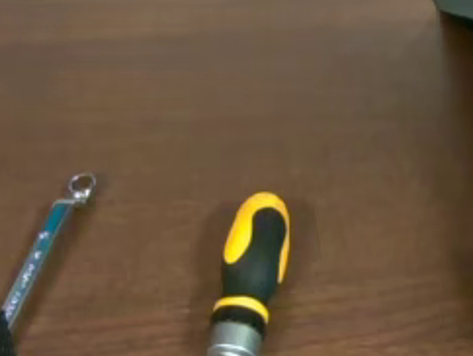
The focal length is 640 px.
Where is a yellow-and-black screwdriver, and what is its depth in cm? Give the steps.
Location: (257, 249)
Edges: (212, 316), (264, 327)
Size in the image = √((264 − 212)² + (327 − 316)²) = 53 px
Real size ≈ 2.2 cm
Depth = focal length × real size / size in the image = 640 × 2.2 / 53 = 26.6 cm
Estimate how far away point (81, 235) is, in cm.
32.9
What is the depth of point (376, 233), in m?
0.333
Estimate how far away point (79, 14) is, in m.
0.501
